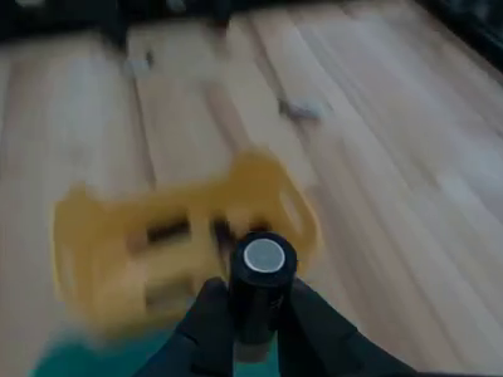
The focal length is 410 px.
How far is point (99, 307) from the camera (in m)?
0.272
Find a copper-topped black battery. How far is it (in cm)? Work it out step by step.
Location: (263, 256)
Opposite edges: (229, 288), (291, 288)
Size in pixels = 291 - 229 = 62 px
True size ≈ 1.3 cm
Distance = focal length × true size / size in pixels = 410 × 1.3 / 62 = 8.6 cm
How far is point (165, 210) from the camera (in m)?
0.301
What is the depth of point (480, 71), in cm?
44.3
